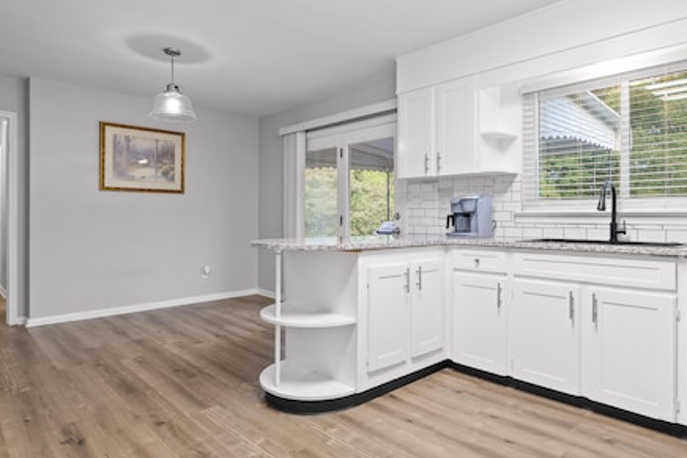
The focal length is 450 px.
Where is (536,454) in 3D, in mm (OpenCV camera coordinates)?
(892, 1036, 2026)

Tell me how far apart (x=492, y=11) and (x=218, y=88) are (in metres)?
3.18

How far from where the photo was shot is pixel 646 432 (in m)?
2.20

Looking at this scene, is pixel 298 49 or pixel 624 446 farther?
pixel 298 49

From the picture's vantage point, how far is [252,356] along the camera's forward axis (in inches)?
143

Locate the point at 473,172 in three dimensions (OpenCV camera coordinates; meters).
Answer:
(0.98, -0.43, 3.34)

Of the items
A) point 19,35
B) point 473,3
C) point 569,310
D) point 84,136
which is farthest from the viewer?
point 84,136

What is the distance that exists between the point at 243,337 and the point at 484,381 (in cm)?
221

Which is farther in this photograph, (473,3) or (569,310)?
(473,3)

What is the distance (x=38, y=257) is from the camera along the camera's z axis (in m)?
4.78

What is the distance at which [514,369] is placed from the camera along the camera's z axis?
277cm

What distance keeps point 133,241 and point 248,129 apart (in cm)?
213

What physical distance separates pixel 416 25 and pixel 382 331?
2.25 m

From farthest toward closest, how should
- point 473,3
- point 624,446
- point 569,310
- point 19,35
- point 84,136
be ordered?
point 84,136, point 19,35, point 473,3, point 569,310, point 624,446

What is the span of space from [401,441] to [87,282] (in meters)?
4.20

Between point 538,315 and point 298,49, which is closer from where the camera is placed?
point 538,315

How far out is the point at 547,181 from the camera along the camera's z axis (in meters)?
3.31

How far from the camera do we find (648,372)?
221cm

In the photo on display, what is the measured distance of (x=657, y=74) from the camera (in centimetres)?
273

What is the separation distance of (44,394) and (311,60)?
3271 millimetres

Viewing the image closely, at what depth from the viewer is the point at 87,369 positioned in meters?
3.41

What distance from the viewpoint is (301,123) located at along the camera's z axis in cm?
568

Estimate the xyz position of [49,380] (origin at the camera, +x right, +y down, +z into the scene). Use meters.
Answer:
(-1.96, 1.02, 3.18)
